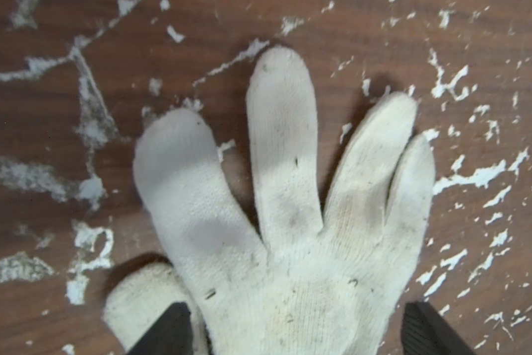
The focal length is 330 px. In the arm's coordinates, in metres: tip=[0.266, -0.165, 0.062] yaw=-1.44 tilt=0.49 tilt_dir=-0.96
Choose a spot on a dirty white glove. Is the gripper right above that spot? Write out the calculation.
Dirty white glove: at (293, 227)
Going straight down, the gripper lands at: (250, 244)
Gap right in the image ≈ 0.018 m
Gap up in the image ≈ 0.003 m
Image right, in the arm's axes = (cos(yaw), sin(yaw)) = (cos(-1.44), sin(-1.44)) = (0.130, -0.991)
Image up, in the arm's axes = (-sin(yaw), cos(yaw)) = (0.991, 0.130)
Move = gap right * image right + gap up * image up = 0.018 * (0.130, -0.991) + 0.003 * (0.991, 0.130) = (0.005, -0.017) m
New position = tip + move = (0.266, -0.165) + (0.005, -0.017) = (0.271, -0.182) m
Length of the move = sqrt(0.005^2 + (-0.017)^2) = 0.018 m
Lined up (within 0.02 m)? 0.018 < 0.02, so yes
